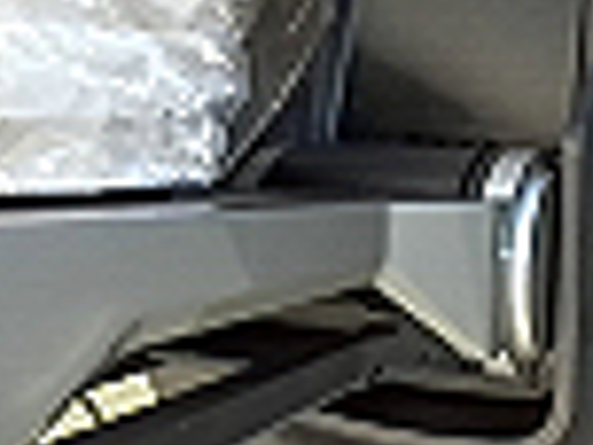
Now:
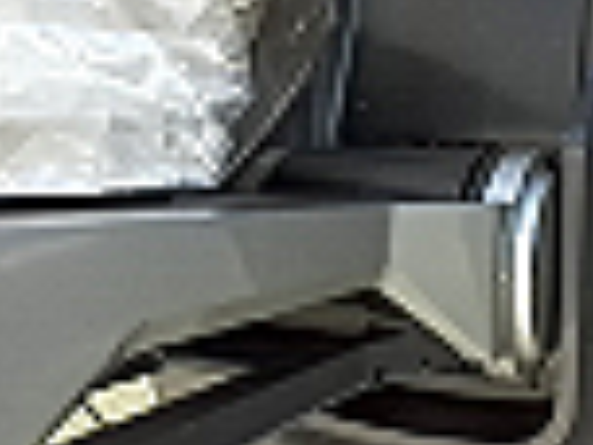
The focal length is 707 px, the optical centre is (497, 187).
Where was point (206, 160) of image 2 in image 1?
[206, 158]
